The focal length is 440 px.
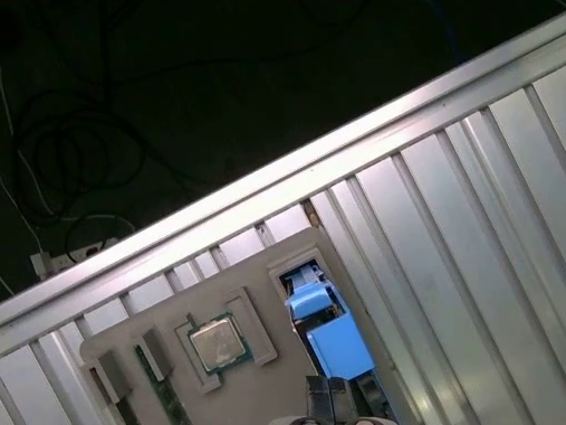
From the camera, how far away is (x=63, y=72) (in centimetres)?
119.3

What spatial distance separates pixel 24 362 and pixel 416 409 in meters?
0.31

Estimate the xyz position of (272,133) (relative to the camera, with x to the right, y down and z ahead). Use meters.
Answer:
(-0.025, -0.208, 1.178)

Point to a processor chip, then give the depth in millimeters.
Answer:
(217, 345), 325 millimeters

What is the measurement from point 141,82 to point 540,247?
1.09 meters

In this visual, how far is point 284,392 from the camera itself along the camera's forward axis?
33.4 cm

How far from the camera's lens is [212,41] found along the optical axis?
3.876ft

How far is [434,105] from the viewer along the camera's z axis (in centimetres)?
34.4

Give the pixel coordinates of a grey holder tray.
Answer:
(270, 286)

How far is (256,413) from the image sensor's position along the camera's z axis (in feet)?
1.10

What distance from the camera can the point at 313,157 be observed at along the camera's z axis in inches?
13.61

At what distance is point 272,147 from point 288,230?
0.85 metres

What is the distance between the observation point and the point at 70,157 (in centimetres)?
119.8

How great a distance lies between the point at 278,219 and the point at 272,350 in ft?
0.32

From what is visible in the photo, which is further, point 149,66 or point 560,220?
point 149,66

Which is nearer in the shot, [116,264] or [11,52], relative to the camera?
[116,264]

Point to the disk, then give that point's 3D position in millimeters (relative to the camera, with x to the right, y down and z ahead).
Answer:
(328, 338), at (20, 54, 187)

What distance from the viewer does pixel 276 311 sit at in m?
0.33

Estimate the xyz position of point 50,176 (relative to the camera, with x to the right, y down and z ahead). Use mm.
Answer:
(-618, -96, 1201)
